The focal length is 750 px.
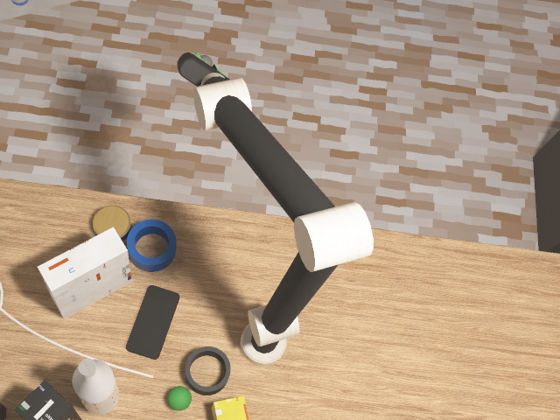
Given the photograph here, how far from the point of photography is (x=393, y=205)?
251.2cm

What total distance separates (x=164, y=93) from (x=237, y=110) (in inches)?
55.78

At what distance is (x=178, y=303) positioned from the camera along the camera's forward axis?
5.432ft

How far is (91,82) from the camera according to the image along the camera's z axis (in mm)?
2534

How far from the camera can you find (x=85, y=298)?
1.573 m

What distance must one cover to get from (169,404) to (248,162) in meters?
0.649

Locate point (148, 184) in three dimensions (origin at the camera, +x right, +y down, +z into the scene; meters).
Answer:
(-0.428, -0.084, 2.415)

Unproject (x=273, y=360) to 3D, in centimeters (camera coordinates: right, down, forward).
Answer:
(-1.4, 32.3, 160.4)

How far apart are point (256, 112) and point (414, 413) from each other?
1282 millimetres

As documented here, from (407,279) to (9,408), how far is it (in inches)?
36.26

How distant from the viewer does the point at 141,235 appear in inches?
66.82

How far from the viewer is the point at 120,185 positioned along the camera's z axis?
7.870ft

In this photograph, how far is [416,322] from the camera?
1.721 meters

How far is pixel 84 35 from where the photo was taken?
2605 mm

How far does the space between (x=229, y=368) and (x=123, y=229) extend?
0.394 meters

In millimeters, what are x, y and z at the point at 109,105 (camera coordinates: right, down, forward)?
(-575, -354, 2509)

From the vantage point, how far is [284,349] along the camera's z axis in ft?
5.310

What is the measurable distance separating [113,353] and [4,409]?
0.790 ft
